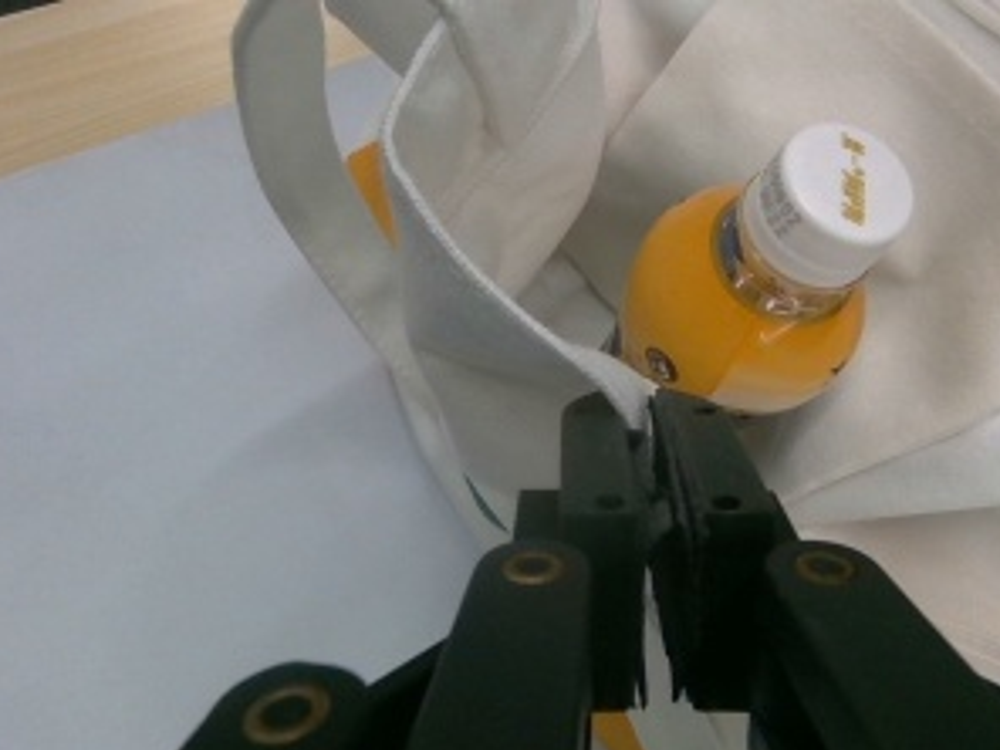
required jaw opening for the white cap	0.033 m.
